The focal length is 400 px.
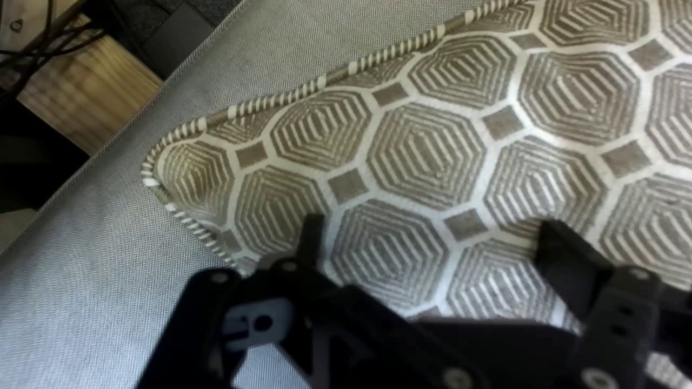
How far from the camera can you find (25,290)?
244 millimetres

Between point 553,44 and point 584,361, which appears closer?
point 584,361

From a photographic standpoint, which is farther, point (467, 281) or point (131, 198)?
point (131, 198)

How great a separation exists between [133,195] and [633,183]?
262 mm

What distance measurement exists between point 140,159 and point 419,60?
180 mm

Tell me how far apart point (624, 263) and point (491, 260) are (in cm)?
4.7

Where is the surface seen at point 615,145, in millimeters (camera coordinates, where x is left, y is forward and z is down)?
(-106, 158, -20)

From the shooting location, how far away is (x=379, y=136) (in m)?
0.175

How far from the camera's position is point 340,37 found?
26.3 centimetres

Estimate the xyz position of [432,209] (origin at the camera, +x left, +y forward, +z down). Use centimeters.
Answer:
(-3.5, 16.6, 0.6)

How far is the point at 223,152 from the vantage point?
0.189m

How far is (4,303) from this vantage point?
0.243 m

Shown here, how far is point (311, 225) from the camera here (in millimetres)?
144

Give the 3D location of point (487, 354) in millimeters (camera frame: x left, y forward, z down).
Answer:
(-30, 86, 34)

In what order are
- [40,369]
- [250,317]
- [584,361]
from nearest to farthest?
[584,361]
[250,317]
[40,369]

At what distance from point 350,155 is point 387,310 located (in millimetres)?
95

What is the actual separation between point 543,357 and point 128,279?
24.3 cm

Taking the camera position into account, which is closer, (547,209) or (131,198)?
(547,209)

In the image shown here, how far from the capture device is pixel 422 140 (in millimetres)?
170

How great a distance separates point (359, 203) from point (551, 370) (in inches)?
3.96

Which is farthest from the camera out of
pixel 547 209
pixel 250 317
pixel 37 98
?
pixel 37 98

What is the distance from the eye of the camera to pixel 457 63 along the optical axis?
18.1 cm

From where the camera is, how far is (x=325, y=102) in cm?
19.0
